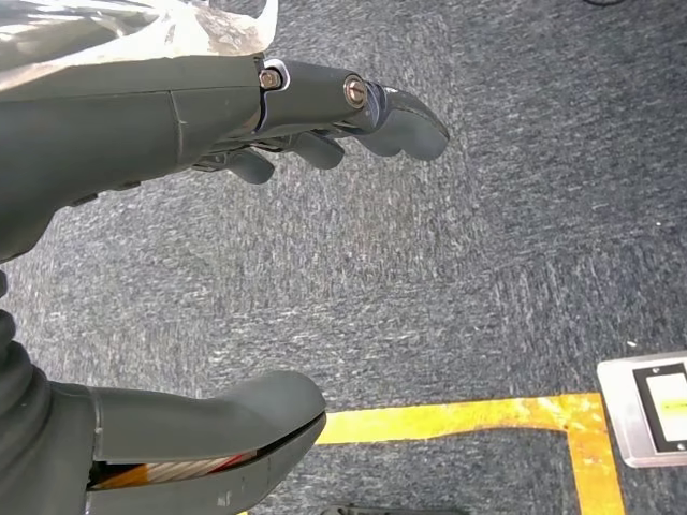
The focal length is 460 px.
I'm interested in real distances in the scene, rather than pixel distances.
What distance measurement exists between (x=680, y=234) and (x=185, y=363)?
771 mm

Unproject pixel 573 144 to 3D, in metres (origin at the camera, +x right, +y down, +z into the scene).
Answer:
(0.335, -0.165, 0.688)

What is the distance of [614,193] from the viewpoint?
64.5 centimetres

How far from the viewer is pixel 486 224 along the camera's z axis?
2.286 ft

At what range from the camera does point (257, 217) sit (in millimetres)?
867

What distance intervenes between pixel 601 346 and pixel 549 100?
0.377 m

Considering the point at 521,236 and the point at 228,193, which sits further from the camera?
the point at 228,193

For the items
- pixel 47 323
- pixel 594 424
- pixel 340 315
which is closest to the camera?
pixel 594 424

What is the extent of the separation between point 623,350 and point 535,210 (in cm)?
21.7

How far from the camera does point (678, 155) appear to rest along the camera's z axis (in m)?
0.632

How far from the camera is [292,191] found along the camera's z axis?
2.805 feet

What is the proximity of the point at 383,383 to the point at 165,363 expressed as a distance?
41.2 centimetres

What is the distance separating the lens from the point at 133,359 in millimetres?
856

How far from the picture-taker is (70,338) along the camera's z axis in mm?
938

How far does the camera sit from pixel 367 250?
0.757 m

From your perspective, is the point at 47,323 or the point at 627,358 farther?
the point at 47,323

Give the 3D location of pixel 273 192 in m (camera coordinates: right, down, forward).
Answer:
(-0.134, -0.122, 0.872)

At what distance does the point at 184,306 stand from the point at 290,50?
574 mm

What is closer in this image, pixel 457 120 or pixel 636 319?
pixel 636 319

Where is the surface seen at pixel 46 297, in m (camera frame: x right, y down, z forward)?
(-0.674, 0.092, 1.011)

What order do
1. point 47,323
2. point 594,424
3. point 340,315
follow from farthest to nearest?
point 47,323 → point 340,315 → point 594,424

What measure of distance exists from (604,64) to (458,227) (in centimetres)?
32.8

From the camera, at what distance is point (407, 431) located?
64.0 cm
